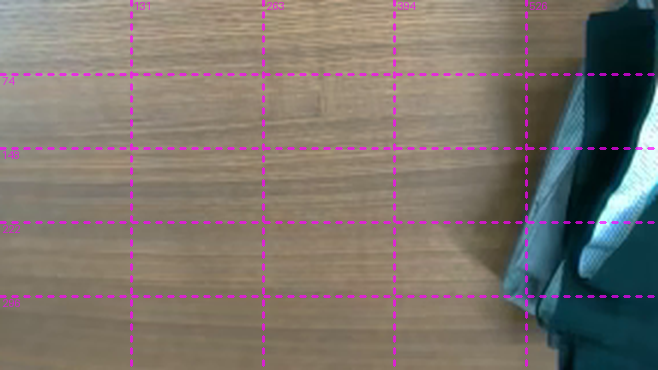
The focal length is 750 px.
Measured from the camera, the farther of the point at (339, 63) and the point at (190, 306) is the point at (190, 306).
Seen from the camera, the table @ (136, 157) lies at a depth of 57.8 cm.
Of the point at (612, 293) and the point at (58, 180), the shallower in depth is the point at (612, 293).
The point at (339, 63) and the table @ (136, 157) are 17.6 cm apart.
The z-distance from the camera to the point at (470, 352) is 60.6 cm.
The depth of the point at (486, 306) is 58.6 cm.
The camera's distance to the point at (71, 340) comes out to 66.5 cm.
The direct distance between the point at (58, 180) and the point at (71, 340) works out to 16.4 cm.
